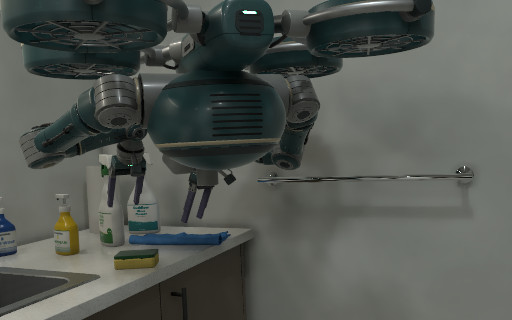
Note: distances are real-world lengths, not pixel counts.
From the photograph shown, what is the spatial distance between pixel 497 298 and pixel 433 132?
48.3 centimetres

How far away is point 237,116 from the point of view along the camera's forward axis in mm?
869

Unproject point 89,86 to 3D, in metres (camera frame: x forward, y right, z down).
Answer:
(1.781, -0.619, -0.273)

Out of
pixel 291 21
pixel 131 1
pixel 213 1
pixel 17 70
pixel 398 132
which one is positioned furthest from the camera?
pixel 213 1

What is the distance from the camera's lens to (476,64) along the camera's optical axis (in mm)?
1297

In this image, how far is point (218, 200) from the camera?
5.382ft

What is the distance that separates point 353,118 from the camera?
1.439 metres

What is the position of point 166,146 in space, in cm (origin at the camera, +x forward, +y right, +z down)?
(91.7, -17.1, -2.6)

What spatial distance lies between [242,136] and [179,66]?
26.9 cm

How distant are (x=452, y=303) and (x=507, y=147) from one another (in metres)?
0.459

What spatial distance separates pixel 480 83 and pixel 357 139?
364 millimetres

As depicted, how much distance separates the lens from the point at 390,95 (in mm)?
1392

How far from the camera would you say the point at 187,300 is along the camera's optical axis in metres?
1.277

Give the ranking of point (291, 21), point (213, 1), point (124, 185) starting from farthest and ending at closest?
point (124, 185) > point (213, 1) > point (291, 21)

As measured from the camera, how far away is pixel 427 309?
1.379 m

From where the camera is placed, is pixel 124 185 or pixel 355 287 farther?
pixel 124 185

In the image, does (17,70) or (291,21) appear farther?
(17,70)

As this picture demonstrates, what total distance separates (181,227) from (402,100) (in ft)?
2.784

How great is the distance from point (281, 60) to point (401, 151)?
1.654 ft

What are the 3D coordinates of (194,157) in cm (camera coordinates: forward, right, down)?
(91.3, -11.7, -0.5)

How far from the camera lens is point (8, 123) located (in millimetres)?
1463

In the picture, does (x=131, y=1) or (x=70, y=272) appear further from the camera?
(x=70, y=272)

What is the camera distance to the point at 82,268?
1.149 meters
